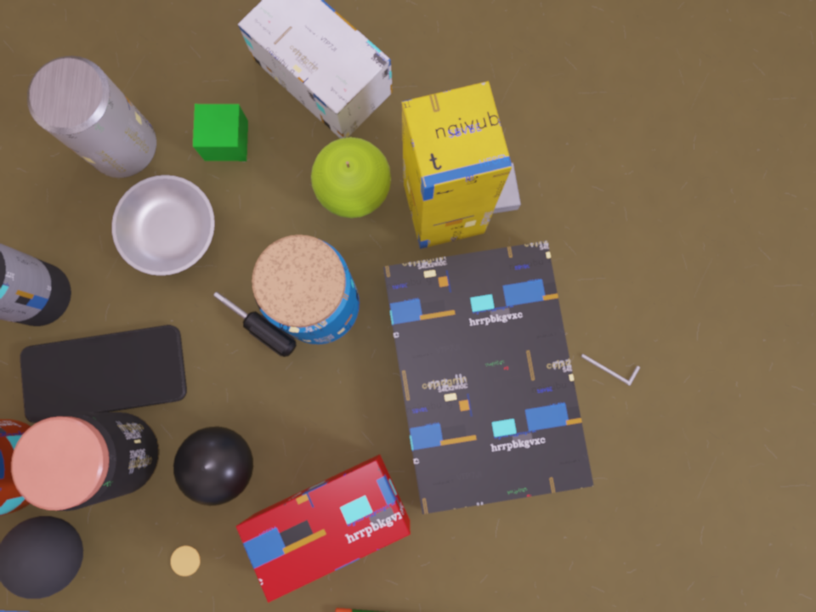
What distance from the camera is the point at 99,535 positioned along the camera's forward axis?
67.4 centimetres

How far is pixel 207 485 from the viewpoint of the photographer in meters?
0.618

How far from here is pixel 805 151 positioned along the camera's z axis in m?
0.721

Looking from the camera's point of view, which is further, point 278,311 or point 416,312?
point 416,312

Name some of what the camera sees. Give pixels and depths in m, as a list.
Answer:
- box [324,528]: 0.599 m
- book [486,377]: 0.661 m

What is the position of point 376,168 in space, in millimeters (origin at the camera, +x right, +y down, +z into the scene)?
(-28, -119, 658)

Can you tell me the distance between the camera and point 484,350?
2.181 ft

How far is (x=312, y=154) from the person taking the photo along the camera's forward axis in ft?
2.366

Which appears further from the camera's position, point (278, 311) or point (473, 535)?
point (473, 535)

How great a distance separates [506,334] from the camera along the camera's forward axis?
667 millimetres

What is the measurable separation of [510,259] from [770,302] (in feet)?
0.816

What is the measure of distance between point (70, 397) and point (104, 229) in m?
0.158

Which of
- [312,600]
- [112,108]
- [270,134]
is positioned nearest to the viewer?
[112,108]

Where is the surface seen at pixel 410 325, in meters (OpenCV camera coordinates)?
(0.002, 0.017, 0.668)

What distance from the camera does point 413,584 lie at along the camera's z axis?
668 mm

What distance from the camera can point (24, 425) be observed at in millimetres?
673

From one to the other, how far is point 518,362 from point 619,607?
9.17 inches

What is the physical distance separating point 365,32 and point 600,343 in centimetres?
37.4
